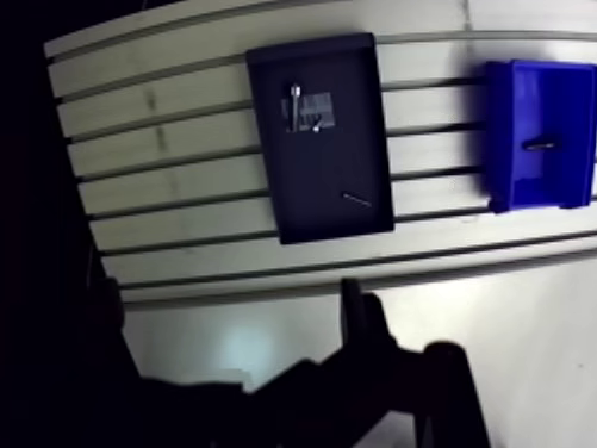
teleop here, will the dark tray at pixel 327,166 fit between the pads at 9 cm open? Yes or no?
No
